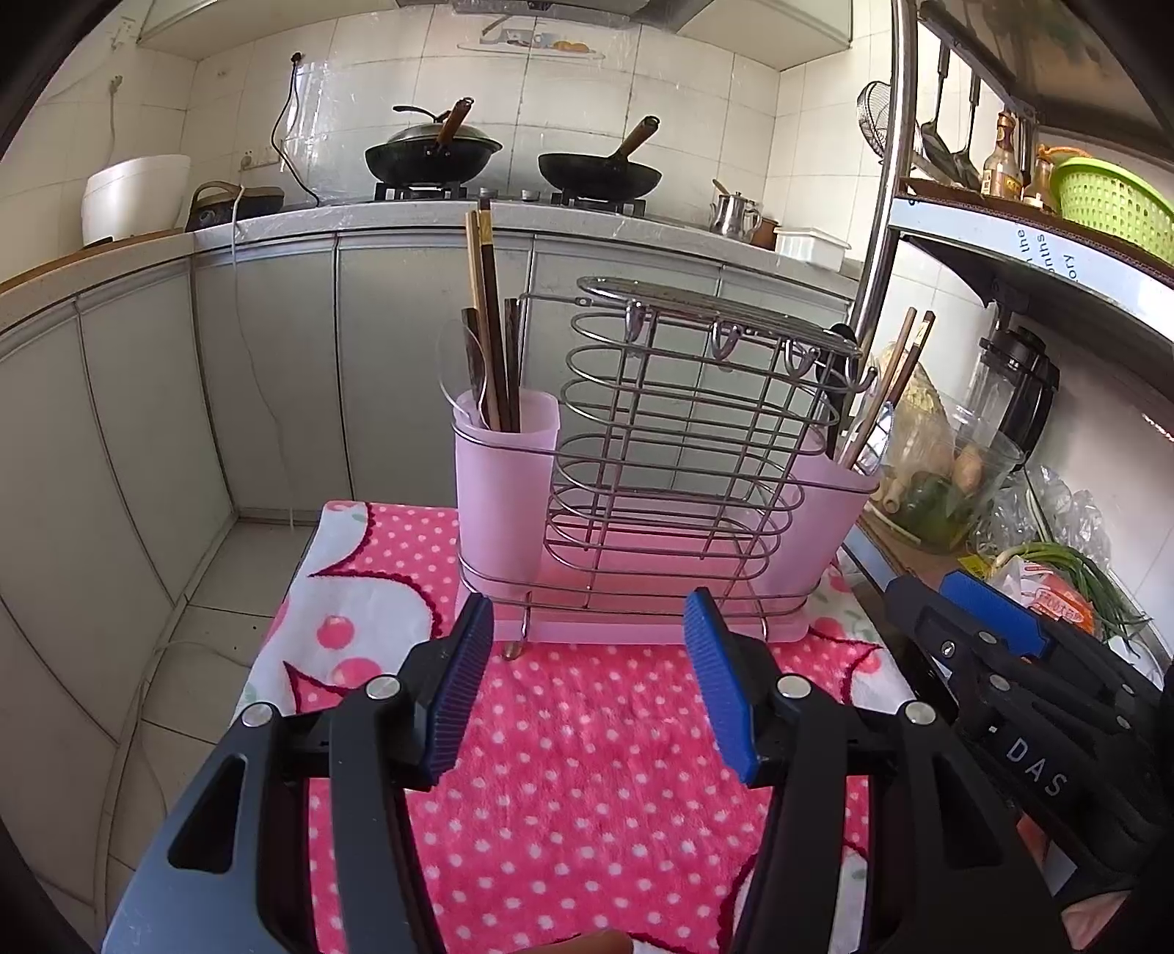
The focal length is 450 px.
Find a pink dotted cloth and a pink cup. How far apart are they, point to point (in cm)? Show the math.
Pink dotted cloth: pixel (588, 806), depth ≈ 20.9 cm
Pink cup: pixel (503, 481), depth ≈ 23.7 cm
Gap across the image ≈ 19.0 cm
Depth gap = 23.7 - 20.9 = 2.8 cm
Total distance = √(gap across the image² + depth gap²) = √(19.0² + 2.8²) = 19.2 cm
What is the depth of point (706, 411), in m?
1.01
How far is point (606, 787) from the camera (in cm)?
22.1
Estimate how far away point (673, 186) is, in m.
1.19
